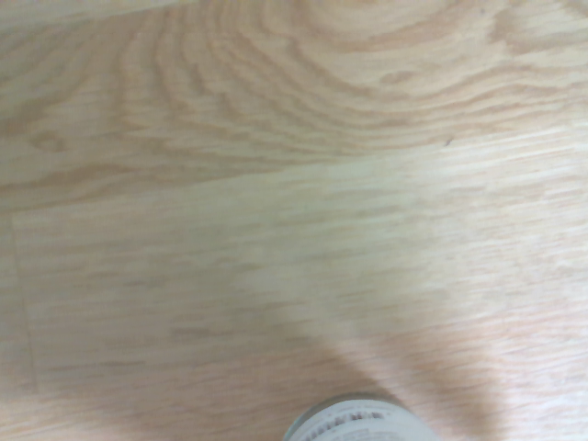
Say the depth of pixel column 41, row 370. Tell me briefly.

Depth: 16.7 cm.

So how far is pixel column 74, row 180 from pixel column 87, row 332? Tell me briefly.

Best guess: 4.6 cm.

From this vantage point, how far off is pixel column 221, row 348? Tell me briefly.

17.1 cm or so.

